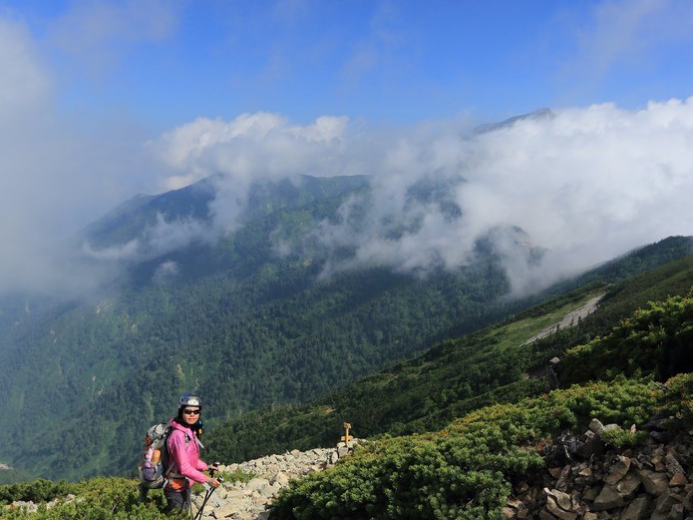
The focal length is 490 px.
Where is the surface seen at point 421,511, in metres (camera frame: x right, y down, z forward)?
(2.02, 6.73, 12.79)

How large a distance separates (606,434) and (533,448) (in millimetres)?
2147

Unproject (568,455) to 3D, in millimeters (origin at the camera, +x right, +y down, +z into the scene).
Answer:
(5880, 5178, 12491)

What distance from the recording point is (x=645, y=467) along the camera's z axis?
10942 mm

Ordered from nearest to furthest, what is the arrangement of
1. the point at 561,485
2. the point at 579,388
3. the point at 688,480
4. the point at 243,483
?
the point at 688,480
the point at 561,485
the point at 579,388
the point at 243,483

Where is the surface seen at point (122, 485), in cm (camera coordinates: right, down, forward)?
(-859, 873, 1910)

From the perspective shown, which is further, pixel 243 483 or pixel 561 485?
pixel 243 483

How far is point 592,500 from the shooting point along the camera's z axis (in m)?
11.3

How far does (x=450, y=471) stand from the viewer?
13.0 metres

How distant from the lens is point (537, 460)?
41.6 feet

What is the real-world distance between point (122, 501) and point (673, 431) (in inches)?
582

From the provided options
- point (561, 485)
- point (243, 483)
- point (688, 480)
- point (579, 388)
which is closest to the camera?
point (688, 480)

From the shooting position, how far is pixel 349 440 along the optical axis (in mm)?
28427

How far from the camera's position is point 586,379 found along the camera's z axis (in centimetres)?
2073

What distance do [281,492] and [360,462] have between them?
2.81 meters

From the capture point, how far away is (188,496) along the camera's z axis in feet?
44.3

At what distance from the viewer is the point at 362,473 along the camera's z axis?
1512 centimetres

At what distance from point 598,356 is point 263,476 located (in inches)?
641

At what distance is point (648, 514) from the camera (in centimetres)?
1025

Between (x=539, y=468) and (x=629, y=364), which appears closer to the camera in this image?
(x=539, y=468)

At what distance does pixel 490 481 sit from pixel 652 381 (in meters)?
6.74

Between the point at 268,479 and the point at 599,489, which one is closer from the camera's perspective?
the point at 599,489

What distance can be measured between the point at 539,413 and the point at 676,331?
7722 millimetres
